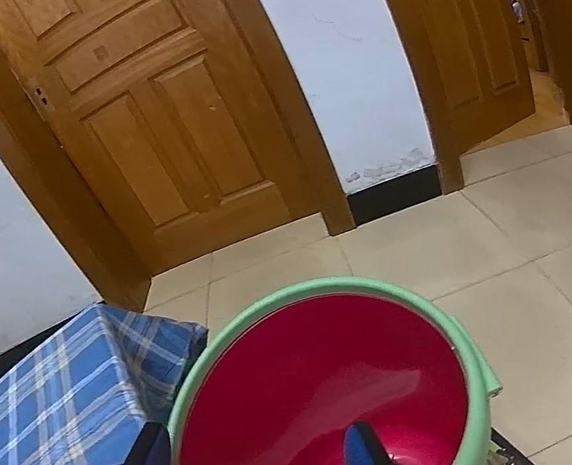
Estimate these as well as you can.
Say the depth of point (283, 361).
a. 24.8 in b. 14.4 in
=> b.
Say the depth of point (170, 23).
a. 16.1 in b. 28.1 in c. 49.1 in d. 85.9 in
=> c.
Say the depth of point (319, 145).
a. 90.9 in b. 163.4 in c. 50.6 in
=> c.
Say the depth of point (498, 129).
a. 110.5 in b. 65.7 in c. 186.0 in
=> b.
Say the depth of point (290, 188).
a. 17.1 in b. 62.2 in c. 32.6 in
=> b.
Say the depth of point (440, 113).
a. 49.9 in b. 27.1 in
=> a.
